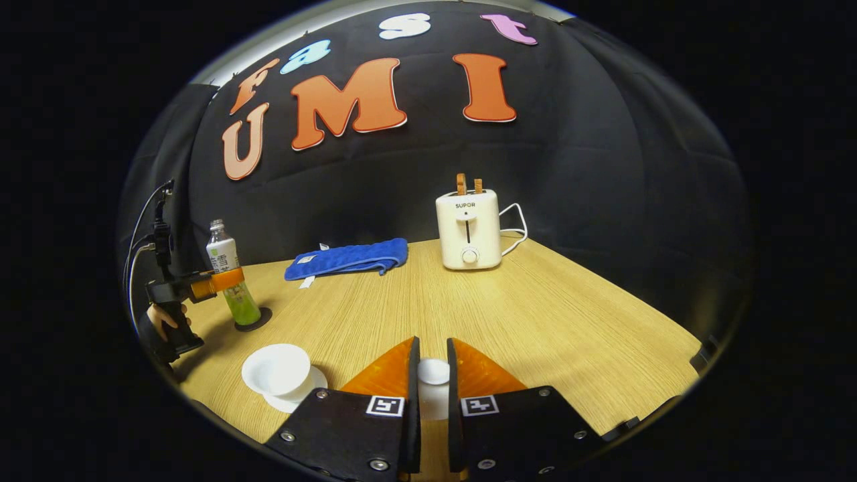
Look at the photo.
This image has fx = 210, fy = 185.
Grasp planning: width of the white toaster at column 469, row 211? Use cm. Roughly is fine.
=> 12 centimeters
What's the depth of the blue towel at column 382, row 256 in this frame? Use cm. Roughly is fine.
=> 53 centimeters
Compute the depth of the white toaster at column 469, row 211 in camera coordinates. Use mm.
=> 388 millimeters
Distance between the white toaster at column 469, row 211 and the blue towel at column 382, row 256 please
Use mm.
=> 256 millimeters
